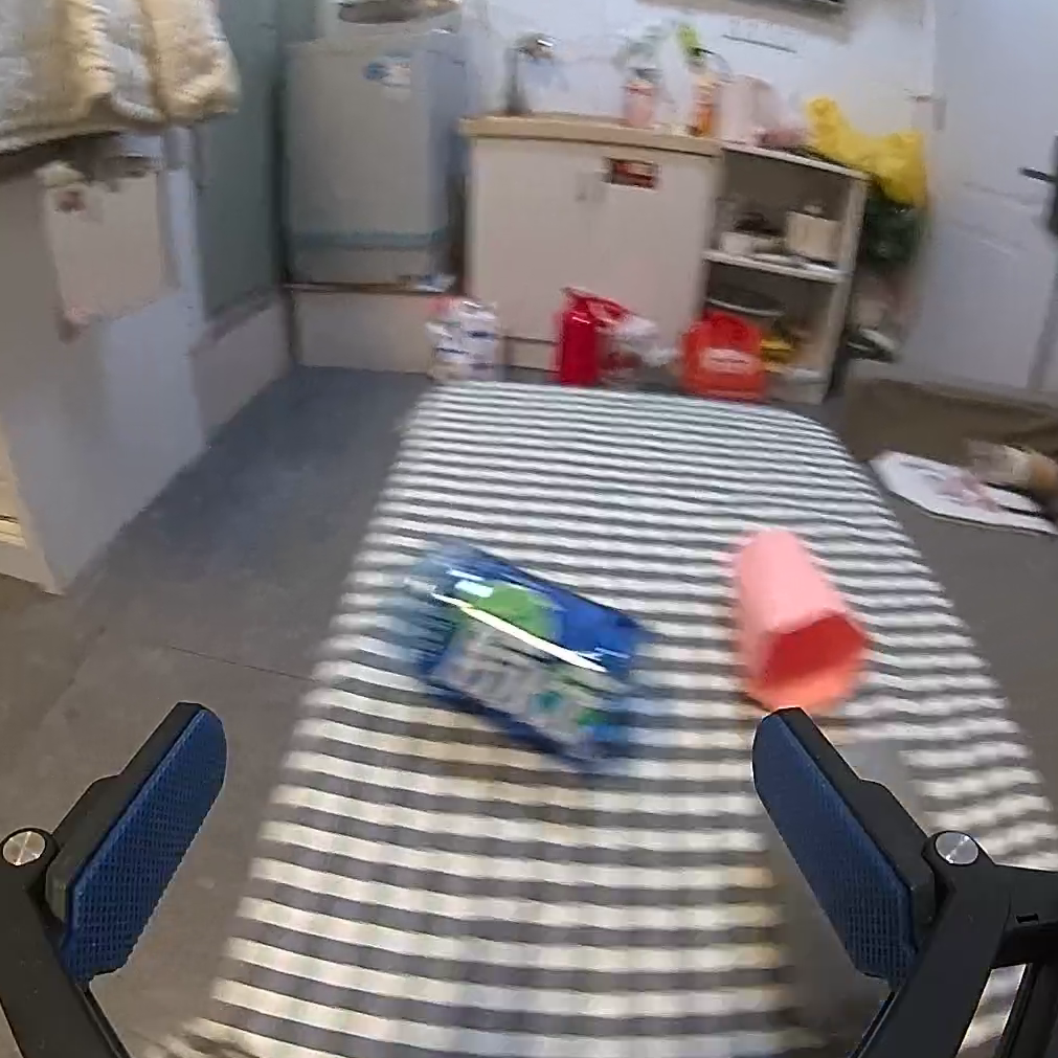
1. Starting from the centre of the picture, which direction leads toward the pink hexagonal cup, right or left?
right
2. If the wrist turned the camera away from the pink hexagonal cup, would it be turning right or left?
left
